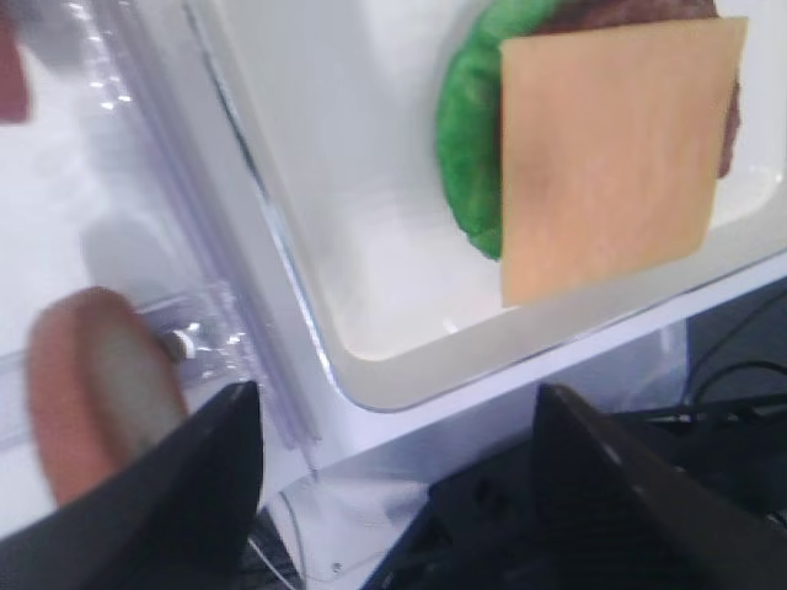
(1) how far forward must the claw go to be level with the cheese @ <616, 111>
Solution: Roughly 3.6 inches.
(2) State the lateral offset of the cheese @ <616, 111> with respect to the gripper tips.
Solution: 2.7 inches right.
(3) Please report the up or down distance, in the wrist camera image, between the gripper's pointing line and the cheese @ <616, 111>.
Solution: 1.8 inches up.
